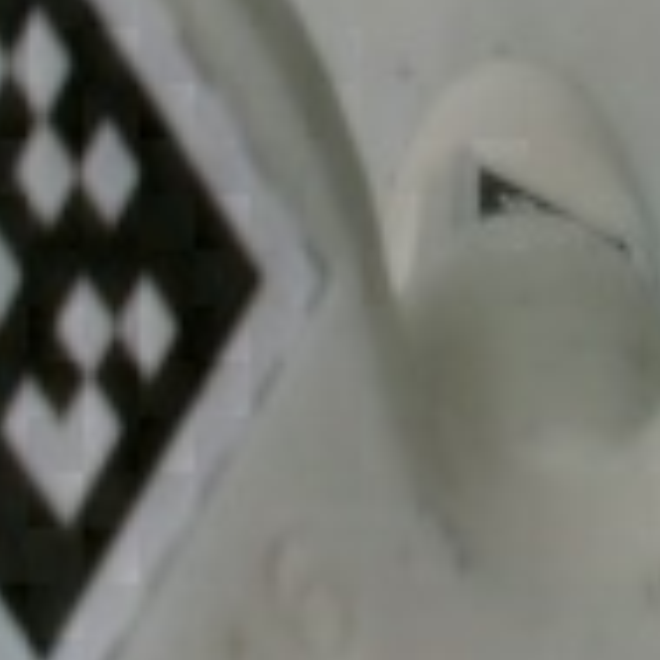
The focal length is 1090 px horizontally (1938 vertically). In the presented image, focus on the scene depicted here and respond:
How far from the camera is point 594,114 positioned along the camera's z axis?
0.518ft

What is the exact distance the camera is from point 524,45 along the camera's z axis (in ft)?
0.522

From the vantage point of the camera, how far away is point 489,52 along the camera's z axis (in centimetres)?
16.0

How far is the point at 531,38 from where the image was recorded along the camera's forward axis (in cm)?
15.9

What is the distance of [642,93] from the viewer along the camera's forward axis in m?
0.158

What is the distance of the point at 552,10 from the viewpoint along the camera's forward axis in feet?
0.518

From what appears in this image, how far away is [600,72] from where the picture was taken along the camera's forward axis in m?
0.158

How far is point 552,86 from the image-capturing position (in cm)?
15.7
